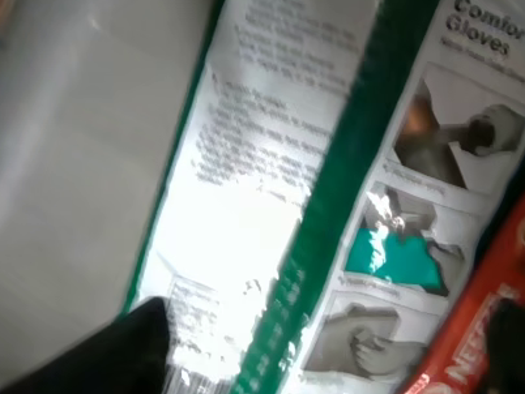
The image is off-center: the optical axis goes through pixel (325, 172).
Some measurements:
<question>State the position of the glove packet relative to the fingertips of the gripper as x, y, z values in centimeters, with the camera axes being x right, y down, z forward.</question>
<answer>(4.1, -2.8, 7.3)</answer>
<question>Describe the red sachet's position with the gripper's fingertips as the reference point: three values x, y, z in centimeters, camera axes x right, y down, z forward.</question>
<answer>(8.3, 0.6, 8.3)</answer>
